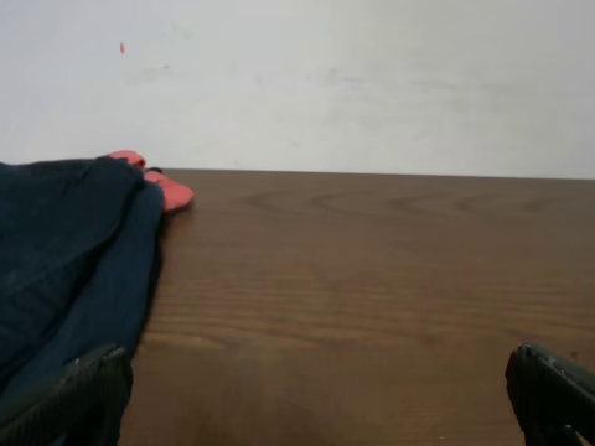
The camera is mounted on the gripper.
Query: From where this photo was taken, how far away is the navy fabric at (39, 229)?
A) 225 mm
B) 366 mm
C) 596 mm
Result: B
Query: Which side would I find the navy fabric at (39, 229) on relative to my fingers, left or right?
A) right
B) left
Result: B
